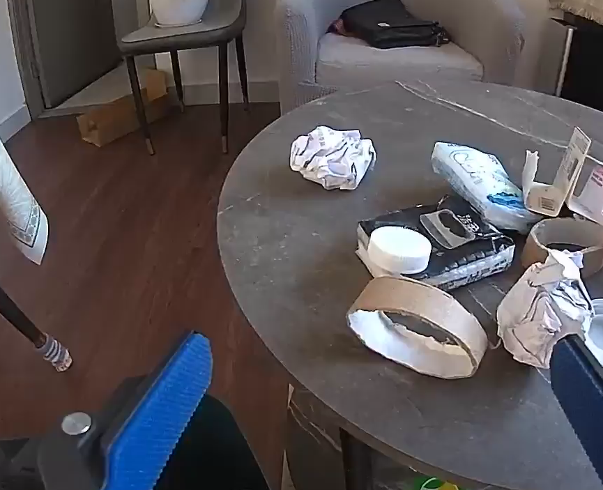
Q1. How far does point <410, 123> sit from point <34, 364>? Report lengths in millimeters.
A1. 911 millimeters.

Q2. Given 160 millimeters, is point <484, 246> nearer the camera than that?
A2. No.

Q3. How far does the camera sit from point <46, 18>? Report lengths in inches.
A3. 72 inches.

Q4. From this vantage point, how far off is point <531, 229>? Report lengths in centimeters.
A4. 23 centimeters.

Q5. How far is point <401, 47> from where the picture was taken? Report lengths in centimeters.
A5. 118 centimeters.

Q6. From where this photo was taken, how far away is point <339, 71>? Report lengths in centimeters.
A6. 109 centimeters.

